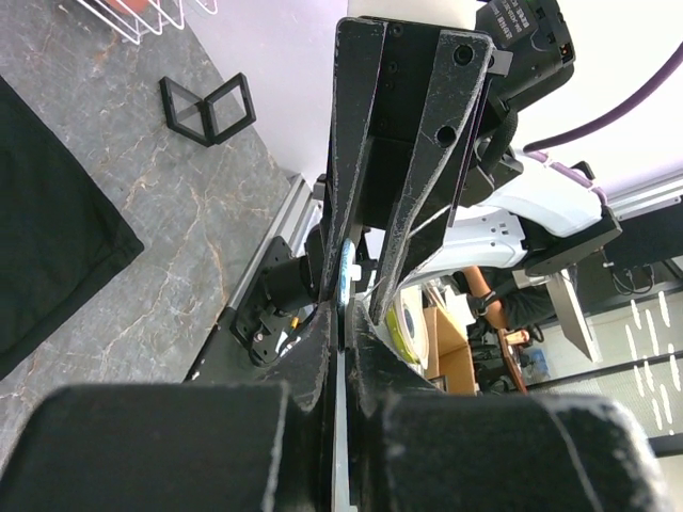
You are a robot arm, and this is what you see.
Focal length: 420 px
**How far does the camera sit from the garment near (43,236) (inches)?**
12.0

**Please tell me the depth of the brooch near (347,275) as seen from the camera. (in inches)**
6.2

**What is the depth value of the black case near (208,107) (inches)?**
21.7

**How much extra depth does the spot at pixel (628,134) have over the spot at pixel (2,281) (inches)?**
17.2

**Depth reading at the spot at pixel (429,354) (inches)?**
43.2

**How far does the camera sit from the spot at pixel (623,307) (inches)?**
178.8

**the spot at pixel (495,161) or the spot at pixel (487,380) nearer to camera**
spot at pixel (495,161)

